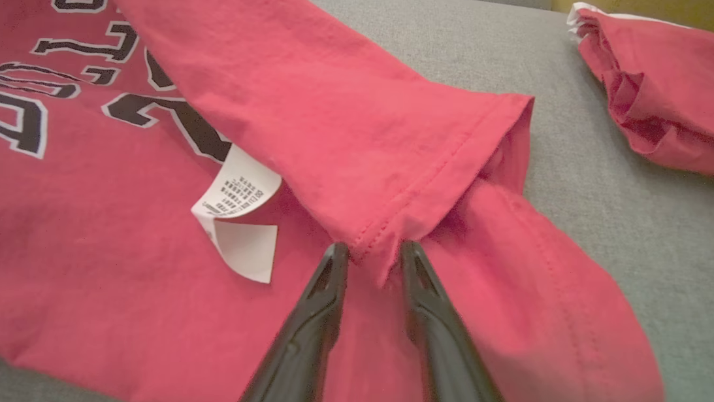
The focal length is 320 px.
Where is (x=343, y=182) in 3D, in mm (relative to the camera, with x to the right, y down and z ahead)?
(-5, -7, 119)

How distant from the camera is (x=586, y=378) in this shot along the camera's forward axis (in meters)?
0.085

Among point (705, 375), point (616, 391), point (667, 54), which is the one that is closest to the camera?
point (616, 391)

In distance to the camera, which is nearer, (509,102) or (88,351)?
(88,351)

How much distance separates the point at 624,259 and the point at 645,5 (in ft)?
1.420

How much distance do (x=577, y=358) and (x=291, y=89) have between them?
145 millimetres

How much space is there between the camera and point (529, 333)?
9.2cm

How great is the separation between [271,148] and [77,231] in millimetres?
75

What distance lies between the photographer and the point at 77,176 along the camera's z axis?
0.124m

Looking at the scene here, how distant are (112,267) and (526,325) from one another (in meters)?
0.141

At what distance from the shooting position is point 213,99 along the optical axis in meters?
0.137

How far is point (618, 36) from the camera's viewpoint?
0.180m

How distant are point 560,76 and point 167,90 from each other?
23.9 cm

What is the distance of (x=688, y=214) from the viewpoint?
0.482ft

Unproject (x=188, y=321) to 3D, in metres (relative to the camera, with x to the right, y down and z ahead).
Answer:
(-0.058, 0.042, 0.109)

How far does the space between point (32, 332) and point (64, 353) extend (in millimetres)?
13

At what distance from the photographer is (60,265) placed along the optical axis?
0.111 meters

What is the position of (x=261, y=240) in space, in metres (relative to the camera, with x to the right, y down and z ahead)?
(-0.036, 0.015, 0.123)

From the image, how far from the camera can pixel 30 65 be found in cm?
18.2

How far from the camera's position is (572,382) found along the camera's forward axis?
0.085 meters

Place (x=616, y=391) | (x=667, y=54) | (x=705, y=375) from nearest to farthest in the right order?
(x=616, y=391) → (x=705, y=375) → (x=667, y=54)
